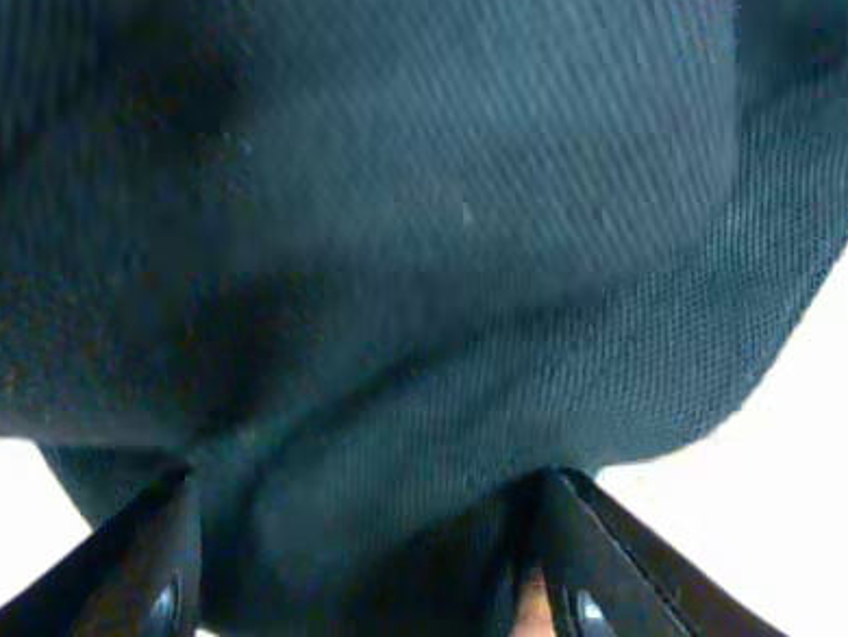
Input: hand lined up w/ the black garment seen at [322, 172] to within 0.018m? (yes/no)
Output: no
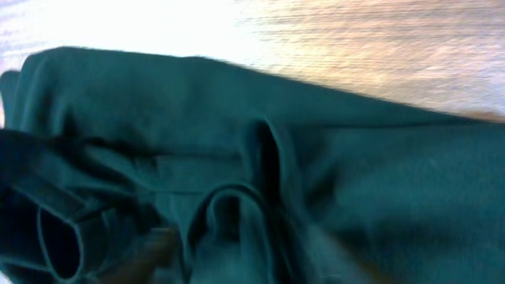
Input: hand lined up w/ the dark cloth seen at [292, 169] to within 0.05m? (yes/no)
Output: yes
